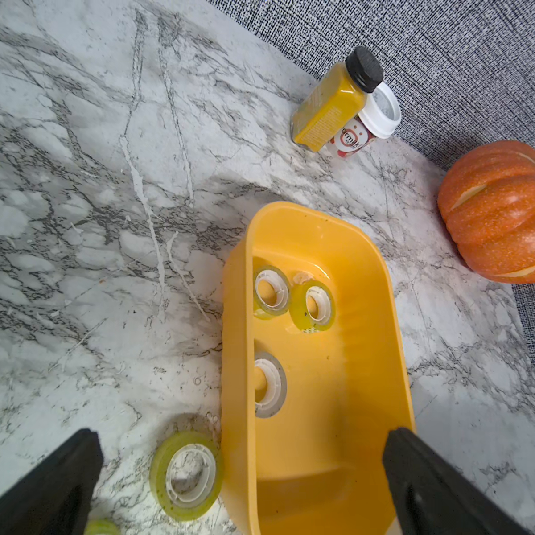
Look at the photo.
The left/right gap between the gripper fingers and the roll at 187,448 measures 3.3cm to the left.
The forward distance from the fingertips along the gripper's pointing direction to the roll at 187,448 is 6.8cm.
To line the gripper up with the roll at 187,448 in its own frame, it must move 10.3cm down.
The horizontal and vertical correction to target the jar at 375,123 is 15.9cm to the right and 7.5cm up.
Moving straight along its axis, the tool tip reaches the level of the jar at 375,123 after 31.8cm.
